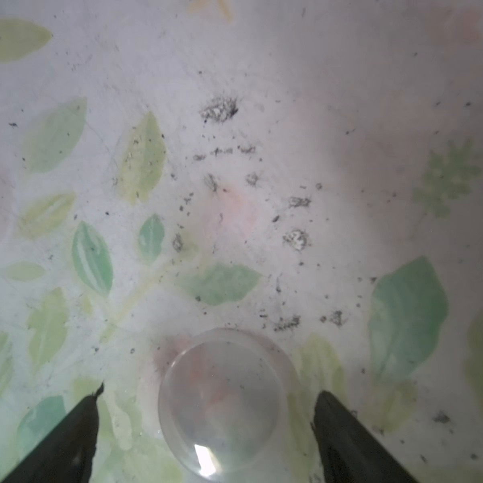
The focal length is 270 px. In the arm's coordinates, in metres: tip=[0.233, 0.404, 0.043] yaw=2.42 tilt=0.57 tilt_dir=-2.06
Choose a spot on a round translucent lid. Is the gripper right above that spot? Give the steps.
Round translucent lid: pixel (223, 401)
Going straight down, the gripper lands at: (216, 378)
Offset right in the picture ≈ 0.004 m
Offset up in the picture ≈ -0.009 m
Picture right, in the arm's axes = (cos(yaw), sin(yaw)) = (cos(2.42), sin(2.42)) = (-0.751, 0.661)
Picture up, in the arm's axes = (-sin(yaw), cos(yaw)) = (-0.661, -0.751)
Move = offset right × picture right + offset up × picture up = 0.004 × (-0.751, 0.661) + (-0.009) × (-0.661, -0.751) = (0.003, 0.009) m
Goal = tip + move = (0.233, 0.404) + (0.003, 0.009) = (0.236, 0.413) m
Length of the move = √(0.003² + 0.009²) = 0.009 m
Lined up (within 0.02 m)? 0.009 < 0.02, so yes
